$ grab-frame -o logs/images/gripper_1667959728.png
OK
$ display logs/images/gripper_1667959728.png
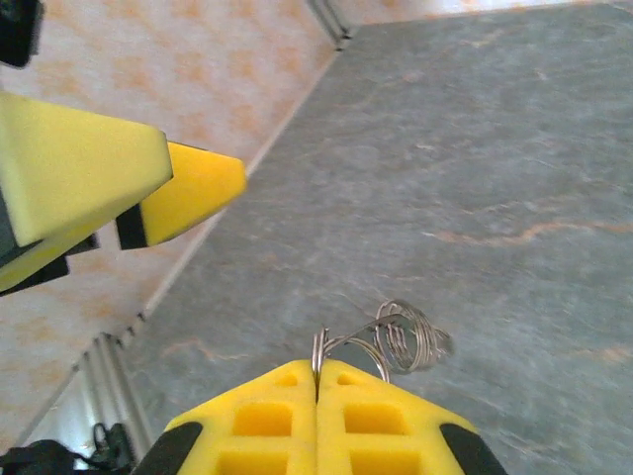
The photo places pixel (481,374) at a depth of 30.7 cm.
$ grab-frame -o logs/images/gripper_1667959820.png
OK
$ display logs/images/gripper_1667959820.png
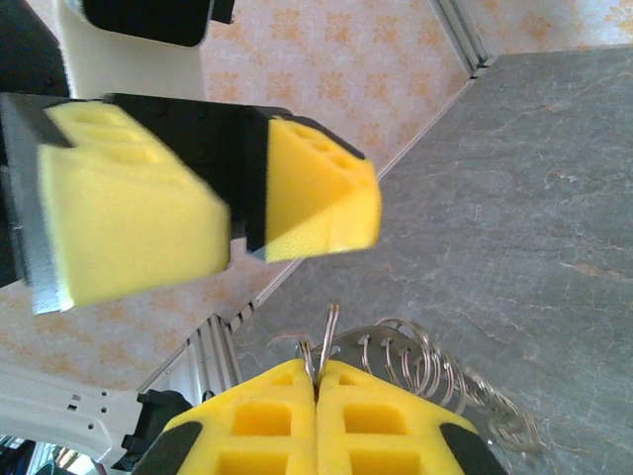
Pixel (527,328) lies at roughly 36.7 cm from the camera.
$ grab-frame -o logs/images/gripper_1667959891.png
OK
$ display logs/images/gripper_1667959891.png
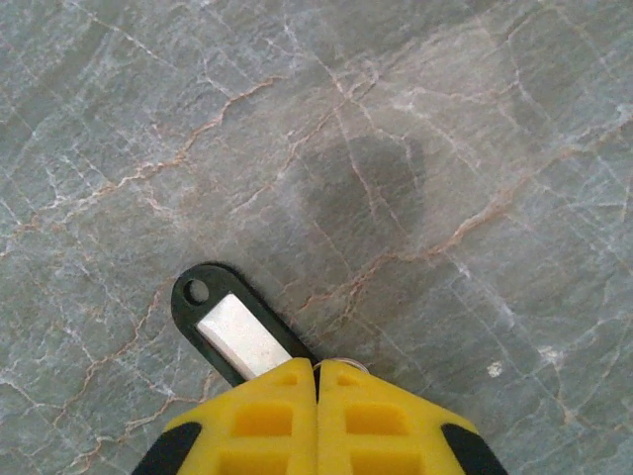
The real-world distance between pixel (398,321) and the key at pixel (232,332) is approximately 4.1 cm.
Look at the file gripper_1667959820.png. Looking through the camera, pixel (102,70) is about 13.1 cm away.
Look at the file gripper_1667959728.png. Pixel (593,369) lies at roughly 26.7 cm from the camera.
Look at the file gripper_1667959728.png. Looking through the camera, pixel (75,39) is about 53.3 cm away.
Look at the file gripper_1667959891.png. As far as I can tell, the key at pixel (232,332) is 9.6 cm from the camera.
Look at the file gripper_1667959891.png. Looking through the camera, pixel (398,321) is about 9.4 cm away.
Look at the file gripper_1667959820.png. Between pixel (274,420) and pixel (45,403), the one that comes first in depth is pixel (274,420).
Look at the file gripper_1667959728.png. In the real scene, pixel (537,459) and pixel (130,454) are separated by 47.3 cm, point to point.
